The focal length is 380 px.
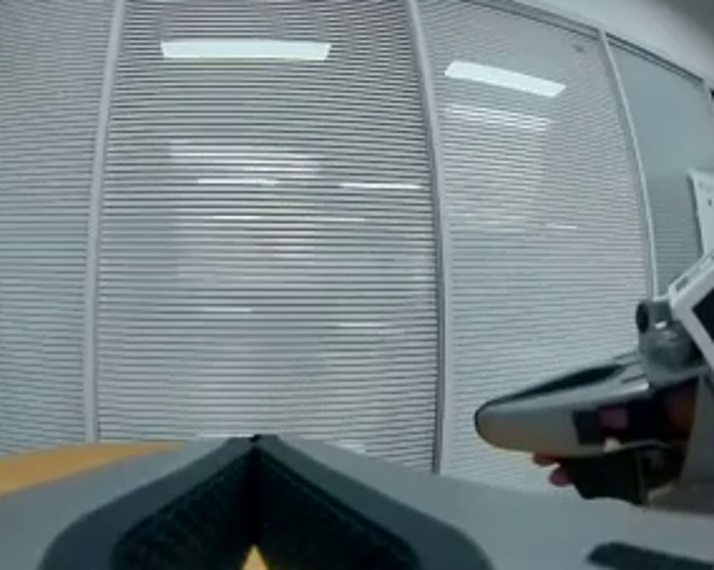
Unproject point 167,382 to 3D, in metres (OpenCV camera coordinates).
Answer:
(-0.498, 0.277, 0.922)

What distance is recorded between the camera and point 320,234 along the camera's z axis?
3.465ft

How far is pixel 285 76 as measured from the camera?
103.4 cm

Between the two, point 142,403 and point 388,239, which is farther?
point 388,239

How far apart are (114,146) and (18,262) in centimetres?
44.6

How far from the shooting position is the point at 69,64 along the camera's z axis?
82.5cm

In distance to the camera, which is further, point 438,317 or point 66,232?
point 438,317

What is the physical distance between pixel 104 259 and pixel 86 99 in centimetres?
50.7

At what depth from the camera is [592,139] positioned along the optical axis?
1.40 meters

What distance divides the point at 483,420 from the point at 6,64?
1501mm

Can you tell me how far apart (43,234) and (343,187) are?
0.88m

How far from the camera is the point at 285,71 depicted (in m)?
1.03

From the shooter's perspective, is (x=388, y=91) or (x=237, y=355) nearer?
(x=237, y=355)

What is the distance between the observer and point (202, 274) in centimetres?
95.5

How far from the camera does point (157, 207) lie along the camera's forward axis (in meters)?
0.92

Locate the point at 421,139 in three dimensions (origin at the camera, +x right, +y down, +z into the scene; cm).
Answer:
(21.2, -44.7, 116.1)

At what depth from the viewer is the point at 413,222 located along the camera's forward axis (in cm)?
114.3

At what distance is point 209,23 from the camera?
3.160 ft

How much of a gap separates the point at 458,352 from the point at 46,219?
1277 mm

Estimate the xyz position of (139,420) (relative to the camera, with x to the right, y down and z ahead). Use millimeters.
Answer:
(-573, 389, 895)

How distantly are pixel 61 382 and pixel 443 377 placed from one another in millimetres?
1103
